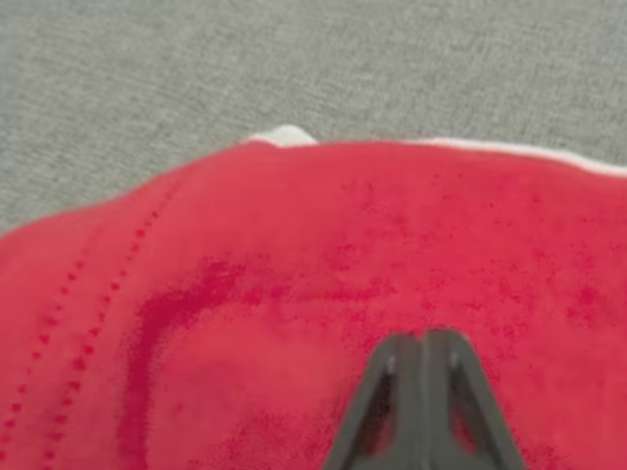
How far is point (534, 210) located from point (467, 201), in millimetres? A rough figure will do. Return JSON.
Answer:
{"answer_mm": 9}
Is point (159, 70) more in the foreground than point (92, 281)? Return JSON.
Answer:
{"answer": false}
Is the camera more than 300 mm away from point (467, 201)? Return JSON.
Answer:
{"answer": false}
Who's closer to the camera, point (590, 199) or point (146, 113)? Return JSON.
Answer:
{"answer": "point (590, 199)"}
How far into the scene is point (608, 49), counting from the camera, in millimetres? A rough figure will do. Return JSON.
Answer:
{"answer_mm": 211}
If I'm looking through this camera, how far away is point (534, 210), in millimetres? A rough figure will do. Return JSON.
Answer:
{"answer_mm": 112}
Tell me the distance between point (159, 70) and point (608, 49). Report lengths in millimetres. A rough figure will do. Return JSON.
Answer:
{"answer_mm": 120}
